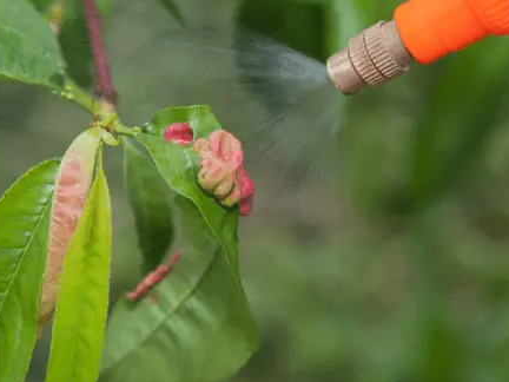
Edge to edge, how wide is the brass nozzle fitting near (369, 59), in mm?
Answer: 16
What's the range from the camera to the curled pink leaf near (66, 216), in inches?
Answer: 13.0
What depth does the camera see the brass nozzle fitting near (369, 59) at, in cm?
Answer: 34.5
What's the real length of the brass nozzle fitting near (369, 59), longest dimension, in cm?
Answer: 2.3
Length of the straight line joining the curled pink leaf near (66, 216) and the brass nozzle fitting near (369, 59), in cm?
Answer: 9.8
